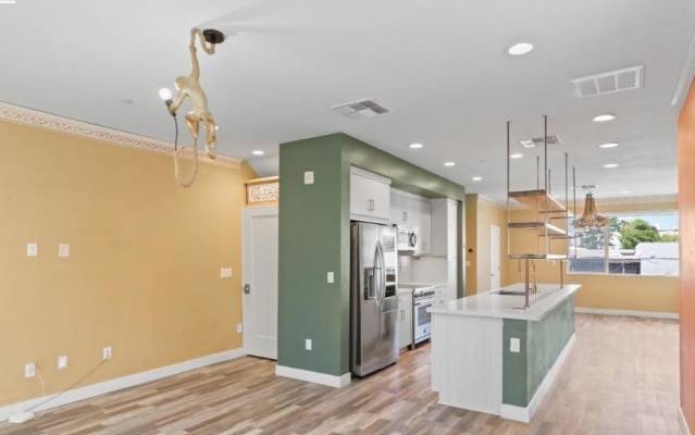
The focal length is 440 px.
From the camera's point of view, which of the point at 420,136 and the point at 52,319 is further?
the point at 420,136

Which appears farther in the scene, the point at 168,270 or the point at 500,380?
the point at 168,270

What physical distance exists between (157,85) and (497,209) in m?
9.47

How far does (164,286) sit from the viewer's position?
5080 millimetres

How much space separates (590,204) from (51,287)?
7138 millimetres

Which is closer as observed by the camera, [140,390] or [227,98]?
[227,98]

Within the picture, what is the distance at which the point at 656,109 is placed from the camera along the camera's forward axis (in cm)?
415

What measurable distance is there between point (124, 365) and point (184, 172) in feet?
7.86

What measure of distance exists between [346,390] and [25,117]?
13.3 ft

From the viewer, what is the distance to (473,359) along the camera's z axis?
13.3 ft

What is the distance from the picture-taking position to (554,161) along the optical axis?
6.29m

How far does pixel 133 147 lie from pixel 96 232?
1041 millimetres

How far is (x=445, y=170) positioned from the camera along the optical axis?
698 centimetres

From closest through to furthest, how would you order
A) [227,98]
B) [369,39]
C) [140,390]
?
[369,39]
[227,98]
[140,390]

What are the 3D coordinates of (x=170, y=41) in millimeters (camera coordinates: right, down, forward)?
(-1120, -1103, 2782)

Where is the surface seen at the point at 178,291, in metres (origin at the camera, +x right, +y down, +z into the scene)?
(-2.06, 0.91, 5.23)

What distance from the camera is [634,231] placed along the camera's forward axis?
34.1 ft

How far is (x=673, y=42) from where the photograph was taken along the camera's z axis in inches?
113

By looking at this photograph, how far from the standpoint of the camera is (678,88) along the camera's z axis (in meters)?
3.55

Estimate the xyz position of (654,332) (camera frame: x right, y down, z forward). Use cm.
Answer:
(549, 207, 801)

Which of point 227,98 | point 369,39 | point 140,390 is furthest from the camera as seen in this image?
point 140,390

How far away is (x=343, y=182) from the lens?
4.83 meters

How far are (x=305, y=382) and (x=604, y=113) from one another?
4.03 m
